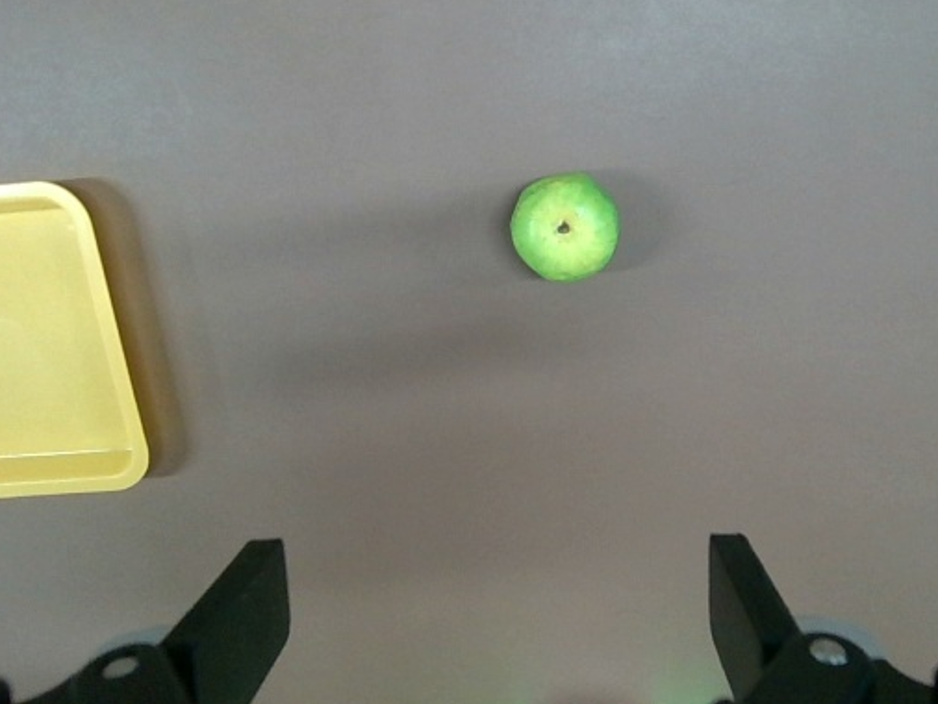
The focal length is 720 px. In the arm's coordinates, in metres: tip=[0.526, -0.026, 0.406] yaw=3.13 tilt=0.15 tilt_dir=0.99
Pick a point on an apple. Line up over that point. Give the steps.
Apple: at (564, 228)
Where the gripper would land: (564, 255)
Gap right in the picture ≈ 0.000 m
Gap up in the picture ≈ 0.019 m
Picture right, in the arm's axes = (cos(yaw), sin(yaw)) = (cos(3.13), sin(3.13)) = (-1.000, 0.012)
Picture up, in the arm's axes = (-sin(yaw), cos(yaw)) = (-0.012, -1.000)
Move = gap right × picture right + gap up × picture up = 0.000 × (-1.000, 0.012) + 0.019 × (-0.012, -1.000) = (0.000, -0.019) m
New position = tip + move = (0.526, -0.026) + (0.000, -0.019) = (0.526, -0.045) m
Length of the move = √(0.000² + (-0.019)²) = 0.019 m
Already lined up (within 0.02 m)? 0.019 < 0.02, so yes
